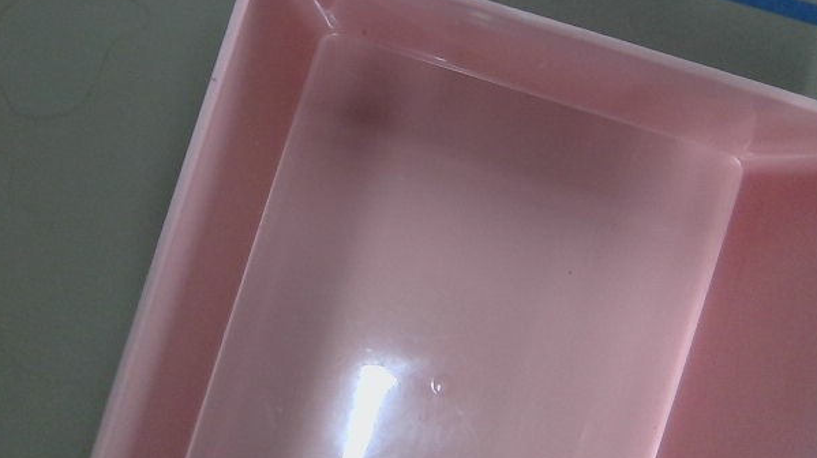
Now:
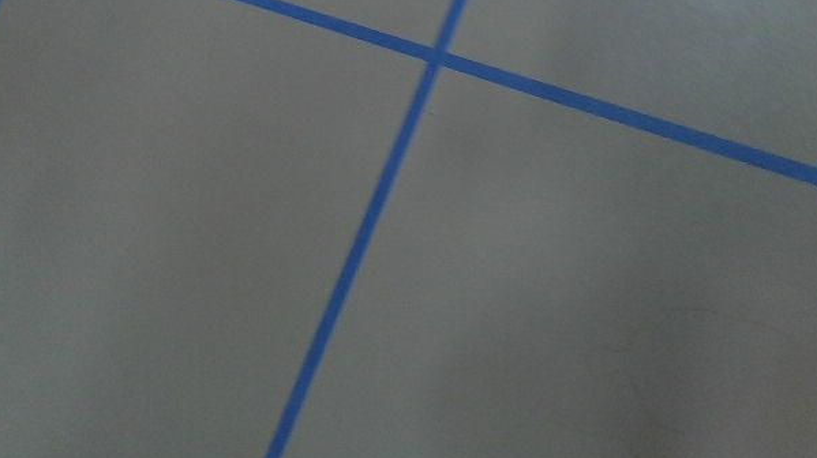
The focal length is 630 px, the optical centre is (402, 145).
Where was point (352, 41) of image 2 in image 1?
out of view
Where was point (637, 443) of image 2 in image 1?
[2, 139]
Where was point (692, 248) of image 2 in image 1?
out of view
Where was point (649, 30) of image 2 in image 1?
out of view
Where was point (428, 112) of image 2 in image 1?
out of view
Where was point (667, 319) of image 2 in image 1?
[28, 5]
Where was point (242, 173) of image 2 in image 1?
out of view
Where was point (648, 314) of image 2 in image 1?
[9, 2]
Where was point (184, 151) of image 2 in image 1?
out of view
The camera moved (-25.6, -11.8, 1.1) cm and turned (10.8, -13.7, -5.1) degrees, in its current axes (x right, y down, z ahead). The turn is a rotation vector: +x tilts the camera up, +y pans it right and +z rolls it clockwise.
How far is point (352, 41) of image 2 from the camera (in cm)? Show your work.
Match in image 1: out of view, so can't triangulate
Depth ≈ 44.8 cm
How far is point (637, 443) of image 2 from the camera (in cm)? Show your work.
Match in image 1: (2, 139)
Lens distortion: small
Corrected for the turn = (2, 139) rotated by (-10.8, 13.7, 5.1) degrees = (183, 227)
Disparity in x = 183 - 637 = -454 px
Pixels from centre = 183 - 402 = -219 px
Depth = (focal length * move right - pixels from centre * move ahead) / disparity = (630 * (-25.6) - (-219) * 1.1) / (-454) = (-16128 - (-240.9)) / (-454) = -15887.1 / (-454) = 35.0 cm
